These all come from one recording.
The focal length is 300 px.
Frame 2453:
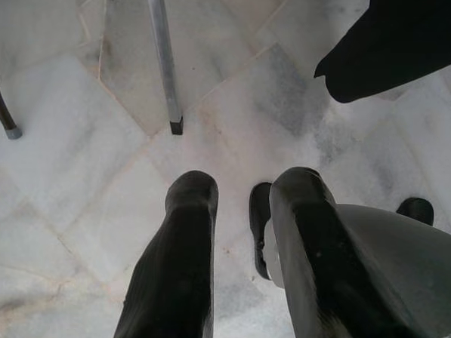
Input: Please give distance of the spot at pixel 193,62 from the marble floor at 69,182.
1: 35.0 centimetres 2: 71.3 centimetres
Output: 1: 35.0 centimetres
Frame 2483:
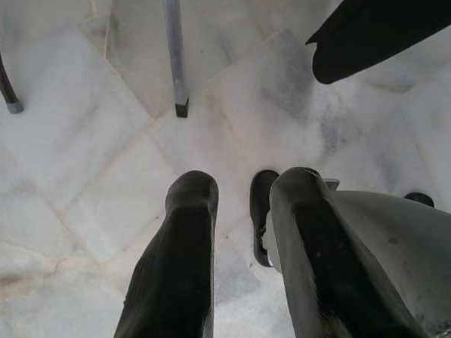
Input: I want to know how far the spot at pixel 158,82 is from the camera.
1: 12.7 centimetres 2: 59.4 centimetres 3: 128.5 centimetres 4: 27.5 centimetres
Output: 2: 59.4 centimetres
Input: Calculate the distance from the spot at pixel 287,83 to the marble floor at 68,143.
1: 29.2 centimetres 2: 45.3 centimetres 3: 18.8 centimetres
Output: 2: 45.3 centimetres
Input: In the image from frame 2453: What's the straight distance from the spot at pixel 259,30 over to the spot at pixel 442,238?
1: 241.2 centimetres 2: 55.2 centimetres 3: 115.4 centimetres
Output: 2: 55.2 centimetres
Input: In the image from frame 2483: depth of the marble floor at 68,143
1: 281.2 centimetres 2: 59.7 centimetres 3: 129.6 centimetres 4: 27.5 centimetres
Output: 2: 59.7 centimetres
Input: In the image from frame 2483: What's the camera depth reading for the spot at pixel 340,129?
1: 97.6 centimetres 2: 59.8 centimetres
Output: 2: 59.8 centimetres
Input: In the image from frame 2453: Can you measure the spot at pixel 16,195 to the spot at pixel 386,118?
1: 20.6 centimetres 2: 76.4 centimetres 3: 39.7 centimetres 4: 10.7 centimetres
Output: 2: 76.4 centimetres
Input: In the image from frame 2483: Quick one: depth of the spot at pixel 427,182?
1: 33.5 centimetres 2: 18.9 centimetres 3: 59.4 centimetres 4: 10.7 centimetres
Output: 3: 59.4 centimetres
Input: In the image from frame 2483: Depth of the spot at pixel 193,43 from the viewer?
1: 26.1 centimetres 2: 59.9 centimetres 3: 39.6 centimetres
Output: 2: 59.9 centimetres
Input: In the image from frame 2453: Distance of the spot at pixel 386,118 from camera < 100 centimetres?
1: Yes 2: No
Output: 1: Yes
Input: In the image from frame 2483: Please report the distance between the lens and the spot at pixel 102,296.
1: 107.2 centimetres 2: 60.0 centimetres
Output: 2: 60.0 centimetres
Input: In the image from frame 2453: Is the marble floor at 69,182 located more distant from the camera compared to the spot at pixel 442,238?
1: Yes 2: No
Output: 1: Yes
